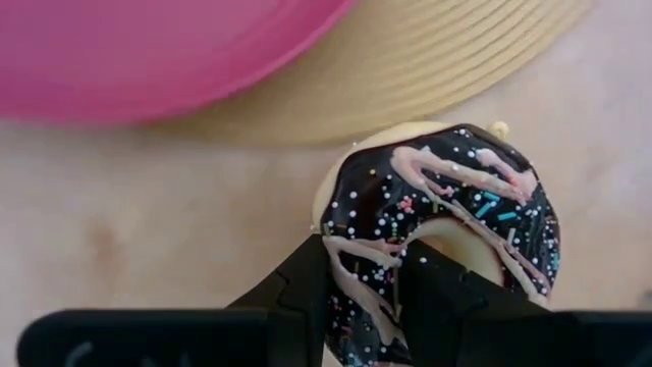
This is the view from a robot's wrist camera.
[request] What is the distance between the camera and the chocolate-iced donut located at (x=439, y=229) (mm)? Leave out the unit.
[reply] 90
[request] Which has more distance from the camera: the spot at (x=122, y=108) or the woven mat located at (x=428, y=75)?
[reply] woven mat located at (x=428, y=75)
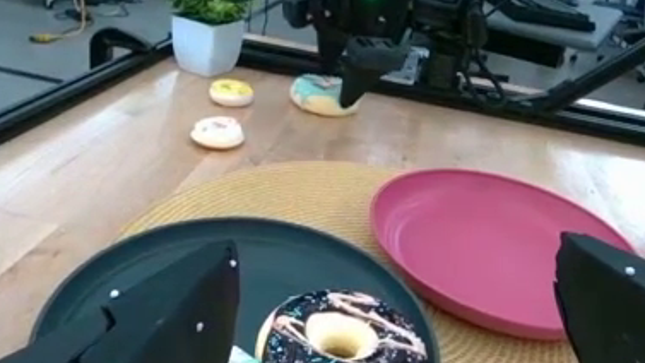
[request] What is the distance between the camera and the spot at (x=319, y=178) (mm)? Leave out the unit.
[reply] 495
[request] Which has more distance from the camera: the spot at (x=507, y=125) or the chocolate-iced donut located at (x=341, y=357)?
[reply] spot at (x=507, y=125)
